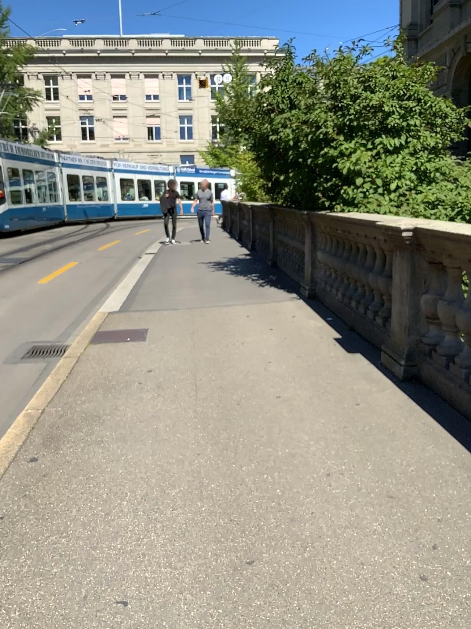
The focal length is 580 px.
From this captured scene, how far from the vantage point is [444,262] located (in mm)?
3552

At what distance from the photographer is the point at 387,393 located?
376 centimetres

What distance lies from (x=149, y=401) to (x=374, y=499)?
1.75 m

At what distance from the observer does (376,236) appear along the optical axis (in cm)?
452

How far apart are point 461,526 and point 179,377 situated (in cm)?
237

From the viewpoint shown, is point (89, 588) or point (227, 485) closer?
point (89, 588)

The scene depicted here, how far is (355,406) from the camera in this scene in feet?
11.6

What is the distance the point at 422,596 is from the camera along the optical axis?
76.3 inches

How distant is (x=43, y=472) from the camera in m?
2.88

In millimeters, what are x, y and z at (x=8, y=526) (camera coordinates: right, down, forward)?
(-955, 889, 2443)

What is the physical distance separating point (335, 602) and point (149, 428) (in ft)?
5.62

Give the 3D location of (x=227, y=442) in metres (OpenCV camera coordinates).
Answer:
(-0.04, 0.70, 3.17)

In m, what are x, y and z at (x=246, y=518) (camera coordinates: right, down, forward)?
(0.05, 0.85, 2.44)

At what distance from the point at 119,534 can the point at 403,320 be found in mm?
2544

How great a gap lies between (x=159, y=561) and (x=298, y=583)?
1.71 ft

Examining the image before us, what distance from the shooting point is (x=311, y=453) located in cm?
299

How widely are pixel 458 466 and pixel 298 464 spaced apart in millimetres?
755

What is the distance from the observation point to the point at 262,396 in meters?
3.81

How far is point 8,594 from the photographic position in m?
2.04
